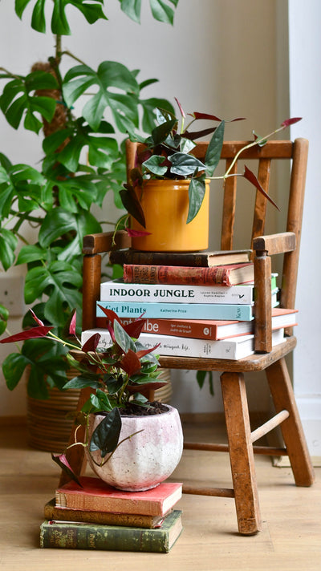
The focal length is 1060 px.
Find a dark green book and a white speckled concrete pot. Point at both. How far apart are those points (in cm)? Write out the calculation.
Dark green book: pixel (111, 536), depth: about 166.9 cm
White speckled concrete pot: pixel (141, 451), depth: about 165.3 cm
Offset in the image plane: about 14.5 cm
Depth offset = 166.9 - 165.3 = 1.6 cm
Straight-line distance = sqrt(offset in the image plane^2 + depth offset^2) = sqrt(14.5^2 + 1.6^2) = 14.6 cm
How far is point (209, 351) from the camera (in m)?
1.719
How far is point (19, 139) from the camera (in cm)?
242.8
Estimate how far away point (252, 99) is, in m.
2.418
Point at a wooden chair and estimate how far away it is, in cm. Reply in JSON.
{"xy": [262, 331], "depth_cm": 175.4}
